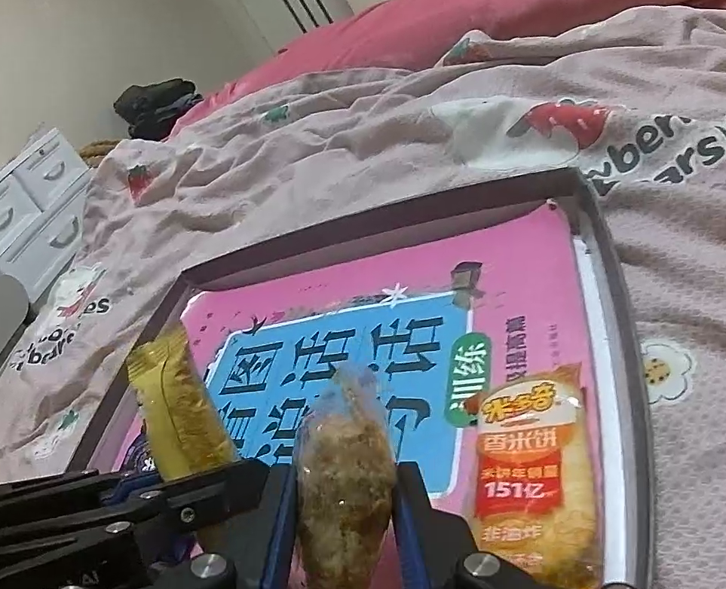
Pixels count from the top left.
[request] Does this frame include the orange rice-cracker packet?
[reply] yes
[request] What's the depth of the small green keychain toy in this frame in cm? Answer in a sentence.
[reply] I can't see the small green keychain toy here.
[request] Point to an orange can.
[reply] I can't answer that: there isn't an orange can in the photo.
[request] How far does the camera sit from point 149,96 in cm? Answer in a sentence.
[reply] The photo places point 149,96 at a depth of 188.5cm.
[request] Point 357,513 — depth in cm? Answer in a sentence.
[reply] Measured from the camera, point 357,513 is 9.9cm away.
